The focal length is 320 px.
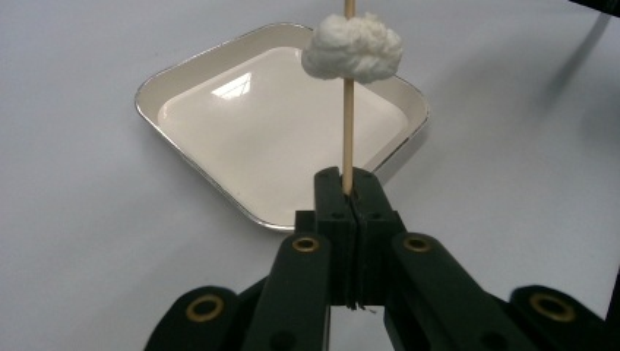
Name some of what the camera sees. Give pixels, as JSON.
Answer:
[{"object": "skewer", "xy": [348, 125]}]

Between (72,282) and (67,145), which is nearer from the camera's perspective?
(72,282)

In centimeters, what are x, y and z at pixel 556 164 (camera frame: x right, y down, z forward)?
(17.0, -0.8, 21.7)

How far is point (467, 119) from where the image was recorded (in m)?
0.238

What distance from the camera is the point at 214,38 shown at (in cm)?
27.1

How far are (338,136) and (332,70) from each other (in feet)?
0.389

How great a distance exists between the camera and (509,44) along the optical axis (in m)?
0.314

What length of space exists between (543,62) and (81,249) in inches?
15.35

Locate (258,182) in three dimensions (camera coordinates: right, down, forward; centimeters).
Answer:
(-3.0, 0.4, 18.4)

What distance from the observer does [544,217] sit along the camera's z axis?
0.189 m

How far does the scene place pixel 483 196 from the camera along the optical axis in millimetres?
195

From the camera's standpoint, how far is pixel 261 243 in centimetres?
16.3

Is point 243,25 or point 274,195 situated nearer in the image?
point 274,195

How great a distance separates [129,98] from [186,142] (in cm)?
6.2

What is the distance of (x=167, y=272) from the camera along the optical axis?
0.492ft

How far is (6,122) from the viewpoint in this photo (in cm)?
19.6

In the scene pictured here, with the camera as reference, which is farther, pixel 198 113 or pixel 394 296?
pixel 198 113

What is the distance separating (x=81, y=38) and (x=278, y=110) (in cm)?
17.9
